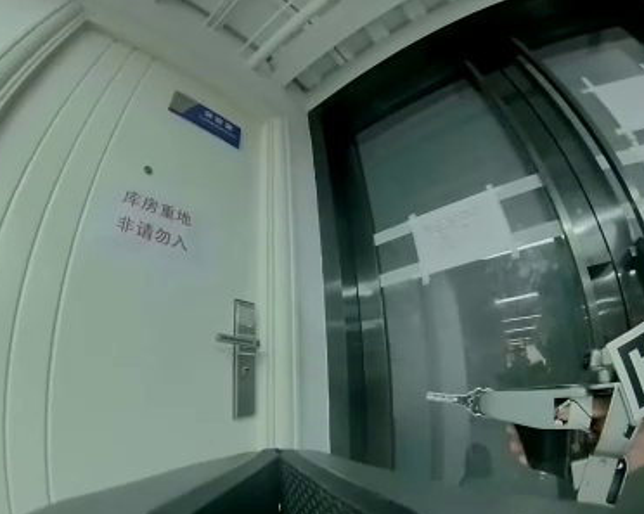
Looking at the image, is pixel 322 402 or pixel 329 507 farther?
pixel 322 402

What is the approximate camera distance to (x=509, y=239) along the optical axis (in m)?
0.82

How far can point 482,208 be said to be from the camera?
91.6 centimetres

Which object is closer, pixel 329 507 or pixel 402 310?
pixel 329 507

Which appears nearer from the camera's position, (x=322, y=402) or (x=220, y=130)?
(x=322, y=402)

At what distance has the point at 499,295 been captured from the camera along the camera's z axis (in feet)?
2.56

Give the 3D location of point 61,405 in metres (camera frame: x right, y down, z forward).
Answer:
(-0.478, 0.246, 0.283)

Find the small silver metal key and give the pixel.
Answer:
(450, 397)

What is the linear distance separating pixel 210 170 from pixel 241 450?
33.86 inches

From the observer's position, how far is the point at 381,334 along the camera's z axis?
0.96 m

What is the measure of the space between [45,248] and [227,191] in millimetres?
563

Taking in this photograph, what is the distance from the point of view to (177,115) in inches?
30.95

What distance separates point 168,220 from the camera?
633 mm

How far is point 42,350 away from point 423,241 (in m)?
1.17

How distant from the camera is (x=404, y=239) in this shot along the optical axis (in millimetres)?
1067

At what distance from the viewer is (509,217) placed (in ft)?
2.77

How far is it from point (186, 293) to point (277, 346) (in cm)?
30.8

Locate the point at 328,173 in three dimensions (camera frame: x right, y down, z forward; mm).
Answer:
(33, -398, 1280)
